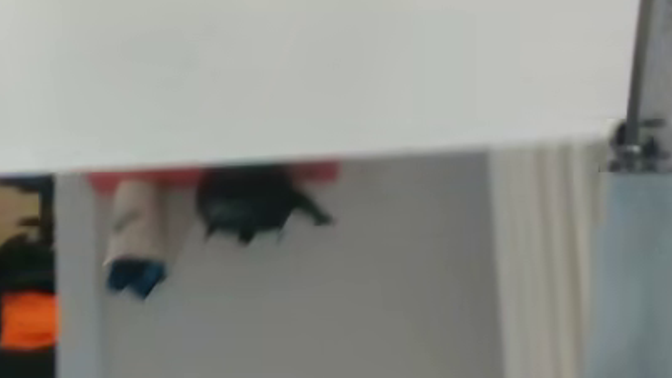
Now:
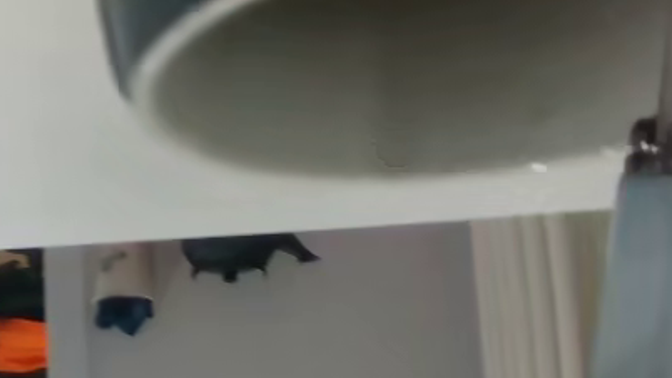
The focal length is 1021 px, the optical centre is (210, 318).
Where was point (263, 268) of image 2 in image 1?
[279, 229]
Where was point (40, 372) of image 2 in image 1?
[49, 347]
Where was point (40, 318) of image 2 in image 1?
[51, 290]
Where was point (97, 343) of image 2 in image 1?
[109, 307]
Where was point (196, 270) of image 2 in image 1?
[211, 229]
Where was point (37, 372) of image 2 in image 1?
[46, 347]
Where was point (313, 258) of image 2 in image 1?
[329, 220]
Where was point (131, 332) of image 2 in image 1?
[143, 294]
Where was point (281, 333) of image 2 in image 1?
[296, 298]
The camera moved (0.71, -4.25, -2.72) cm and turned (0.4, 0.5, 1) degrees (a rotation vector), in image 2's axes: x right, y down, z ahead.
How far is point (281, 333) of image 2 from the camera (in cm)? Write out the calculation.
Match in image 1: (296, 298)
Lens distortion: small
Without the rotation = (296, 298) rotated by (-0.4, -0.5, -1) degrees = (287, 304)
Parallax in y = 304 - 333 = -29 px
Pixels from centre = 304 - 318 = -14 px
Depth = (focal length × move down - pixels from centre × move ahead) / parallax = (1021 × (-4.25) - (-14) × (-2.72)) / (-29) = (-4339.25 - 38.08) / (-29) = -4377.33 / (-29) = 150.9 cm
